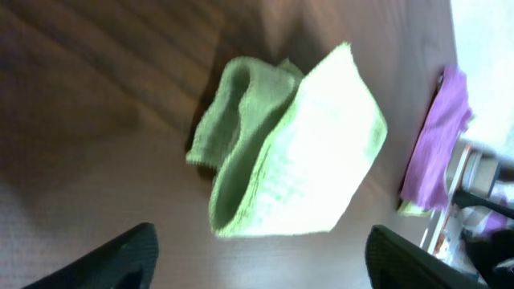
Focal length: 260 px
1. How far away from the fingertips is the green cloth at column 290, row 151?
about 67 millimeters
